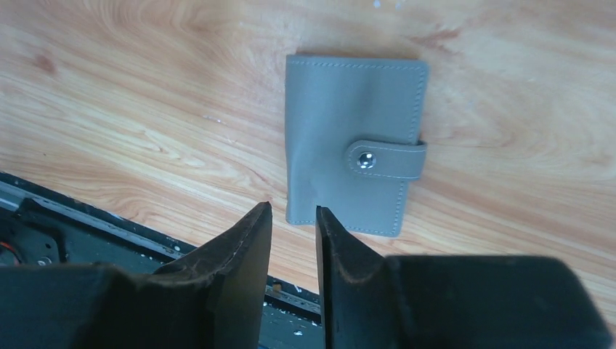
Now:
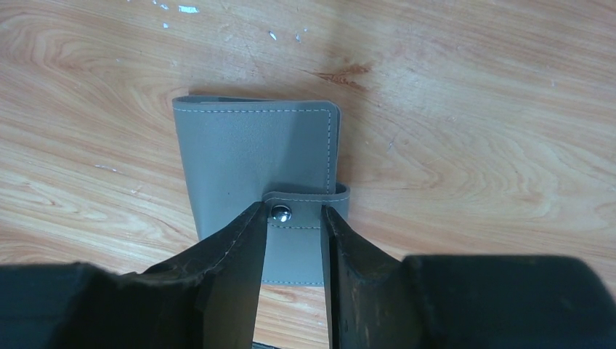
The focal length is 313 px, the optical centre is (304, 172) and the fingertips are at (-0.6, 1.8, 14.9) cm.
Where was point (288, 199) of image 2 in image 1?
[374, 147]
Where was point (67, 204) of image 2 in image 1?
[173, 151]
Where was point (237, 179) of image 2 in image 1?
[331, 129]
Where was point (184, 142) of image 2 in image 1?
[291, 92]
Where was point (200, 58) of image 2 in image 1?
[310, 22]
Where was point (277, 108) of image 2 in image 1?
[377, 65]
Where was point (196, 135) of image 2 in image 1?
[303, 86]
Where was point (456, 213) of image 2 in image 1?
[524, 172]
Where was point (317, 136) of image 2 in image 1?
[407, 92]
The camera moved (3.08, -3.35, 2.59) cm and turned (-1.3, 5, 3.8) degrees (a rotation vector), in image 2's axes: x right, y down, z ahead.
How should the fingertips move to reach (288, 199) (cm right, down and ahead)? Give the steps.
Match in image 1: (374, 147)
Lens distortion: small
With the camera's turn undone = (374, 147) rotated by (1.3, -5, -3.8) degrees = (344, 137)
Parallax in y = 137 - 199 = -62 px
Pixels from centre = 137 - 172 = -35 px
Depth = (focal length × move down - pixels from centre × move ahead) / parallax = (313 × (-3.35) - (-35) × 2.59) / (-62) = (-1048.55 - (-90.65)) / (-62) = -957.9 / (-62) = 15.4 cm
Right of the camera = (x - centre x) × depth / focal length = (288 - 304) × 15.4 / 313 = -0.8 cm
Down from the camera = (y - centre y) × depth / focal length = (199 - 172) × 15.4 / 313 = 1.3 cm
From the fingertips = (right, down, depth) - fingertips = (-0.8, 1.3, 15.4) - (-0.6, 1.8, 14.9) = (-0.2, -0.5, 0.5) cm
Would the fingertips close on that exact spot? maybe
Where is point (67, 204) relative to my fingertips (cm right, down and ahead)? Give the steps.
Match in image 1: (173, 151)
Lens distortion: small
With the camera's turn undone = (173, 151) rotated by (1.3, -5, -3.8) degrees = (138, 153)
Parallax in x = 138 - 67 = 71 px
Pixels from centre = 138 - 304 = -166 px
Depth = (focal length × move right - pixels from centre × move ahead) / parallax = (313 × 3.08 - (-166) × 2.59) / 71 = (964.04 - (-429.94)) / 71 = 1393.98 / 71 = 19.6 cm
Right of the camera ≈ -15.1 cm
Down from the camera ≈ 2.0 cm
From the fingertips = (right, down, depth) - fingertips = (-15.1, 2.0, 19.6) - (-0.6, 1.8, 14.9) = (-14.5, 0.2, 4.7) cm
Would the fingertips close on that exact spot? no
